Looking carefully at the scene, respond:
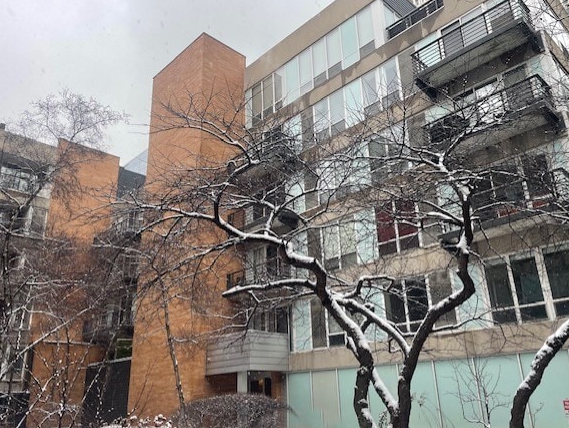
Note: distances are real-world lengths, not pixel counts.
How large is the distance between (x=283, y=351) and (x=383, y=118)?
38.0ft

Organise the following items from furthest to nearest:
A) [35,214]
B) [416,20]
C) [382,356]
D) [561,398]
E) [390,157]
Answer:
[35,214] → [416,20] → [382,356] → [561,398] → [390,157]

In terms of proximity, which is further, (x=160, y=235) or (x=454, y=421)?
(x=454, y=421)

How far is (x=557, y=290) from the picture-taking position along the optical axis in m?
13.6

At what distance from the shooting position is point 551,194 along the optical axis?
885 cm

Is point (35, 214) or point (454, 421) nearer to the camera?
point (454, 421)

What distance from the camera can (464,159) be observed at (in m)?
9.68

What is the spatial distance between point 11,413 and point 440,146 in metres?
9.10

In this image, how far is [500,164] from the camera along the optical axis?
9897mm

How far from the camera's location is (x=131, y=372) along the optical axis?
854 inches

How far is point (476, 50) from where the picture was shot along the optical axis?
15.8 m

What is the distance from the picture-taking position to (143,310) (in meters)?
20.2

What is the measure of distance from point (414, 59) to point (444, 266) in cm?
700

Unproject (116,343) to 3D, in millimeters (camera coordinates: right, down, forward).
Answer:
(-8276, 6379, 24051)

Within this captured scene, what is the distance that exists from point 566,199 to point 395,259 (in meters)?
7.74

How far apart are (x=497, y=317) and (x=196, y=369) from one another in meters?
11.6

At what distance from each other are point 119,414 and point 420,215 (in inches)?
721

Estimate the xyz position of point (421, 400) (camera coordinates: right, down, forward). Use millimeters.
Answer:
(4209, 5730, 15005)

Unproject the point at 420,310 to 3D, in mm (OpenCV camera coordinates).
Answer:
(4572, 3245, 16466)

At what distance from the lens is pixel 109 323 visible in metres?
22.8

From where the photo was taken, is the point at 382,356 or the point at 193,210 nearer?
the point at 193,210

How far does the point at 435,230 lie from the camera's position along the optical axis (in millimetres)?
16368

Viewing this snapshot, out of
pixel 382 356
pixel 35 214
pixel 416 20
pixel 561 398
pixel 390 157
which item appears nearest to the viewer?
pixel 390 157
